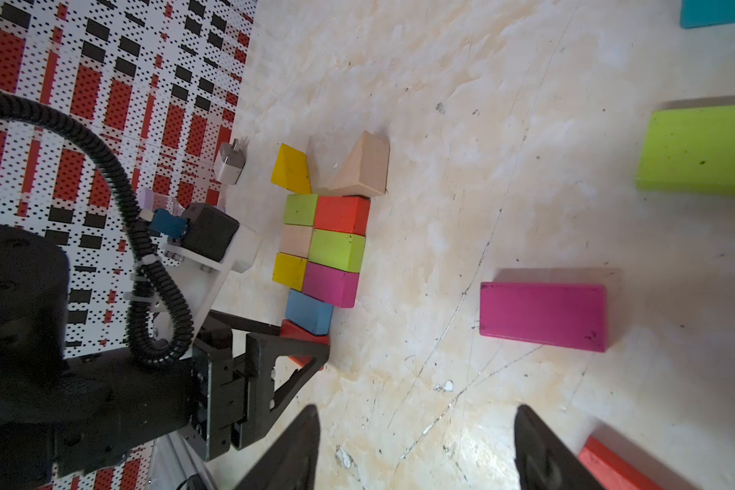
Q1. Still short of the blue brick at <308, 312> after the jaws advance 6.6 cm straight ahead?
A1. Yes

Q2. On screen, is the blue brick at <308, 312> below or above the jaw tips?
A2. Above

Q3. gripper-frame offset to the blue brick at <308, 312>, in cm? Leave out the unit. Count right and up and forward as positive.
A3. (-9.7, -7.6, 16.0)

